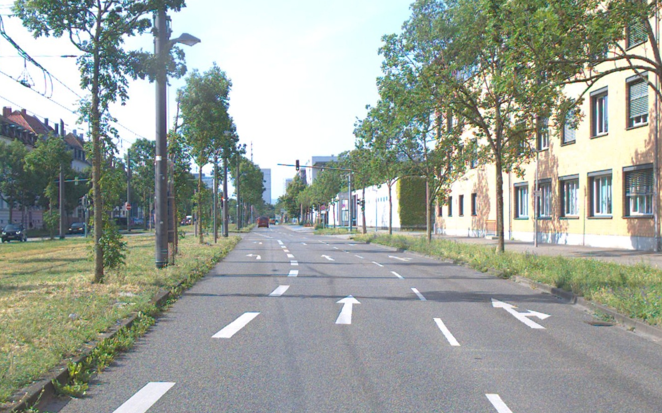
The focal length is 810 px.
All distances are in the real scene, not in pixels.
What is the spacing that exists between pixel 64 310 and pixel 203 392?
5.74m

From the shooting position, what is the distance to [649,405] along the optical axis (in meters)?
7.15

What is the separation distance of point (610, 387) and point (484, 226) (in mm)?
48918

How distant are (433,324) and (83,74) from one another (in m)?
8.62

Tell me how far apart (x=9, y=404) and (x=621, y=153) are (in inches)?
1274

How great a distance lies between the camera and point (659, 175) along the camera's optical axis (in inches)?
1235

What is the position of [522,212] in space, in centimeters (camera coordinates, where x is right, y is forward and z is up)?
(1147, 4872, -34)

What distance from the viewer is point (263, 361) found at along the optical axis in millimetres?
9121

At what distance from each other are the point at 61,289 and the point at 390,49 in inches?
714

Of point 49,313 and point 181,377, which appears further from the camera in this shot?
point 49,313

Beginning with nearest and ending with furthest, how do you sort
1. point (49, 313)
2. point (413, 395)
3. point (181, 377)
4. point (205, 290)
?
1. point (413, 395)
2. point (181, 377)
3. point (49, 313)
4. point (205, 290)

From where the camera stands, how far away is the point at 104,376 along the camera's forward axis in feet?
26.4

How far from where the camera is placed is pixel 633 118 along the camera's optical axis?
34.2 m

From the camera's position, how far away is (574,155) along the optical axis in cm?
3995

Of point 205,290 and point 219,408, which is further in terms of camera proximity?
point 205,290

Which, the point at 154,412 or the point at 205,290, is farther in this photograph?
the point at 205,290

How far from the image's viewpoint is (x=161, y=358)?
29.9 ft

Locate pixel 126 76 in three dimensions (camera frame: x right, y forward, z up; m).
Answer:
(-4.20, 16.68, 2.56)

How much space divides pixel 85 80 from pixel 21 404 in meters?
11.2

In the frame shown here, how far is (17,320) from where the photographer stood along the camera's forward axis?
11.2 m

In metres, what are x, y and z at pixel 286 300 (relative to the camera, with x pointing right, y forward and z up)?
(-0.88, 15.87, -1.76)

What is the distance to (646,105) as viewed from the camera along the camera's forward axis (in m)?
32.8

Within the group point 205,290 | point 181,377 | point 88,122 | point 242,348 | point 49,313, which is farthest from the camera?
point 205,290
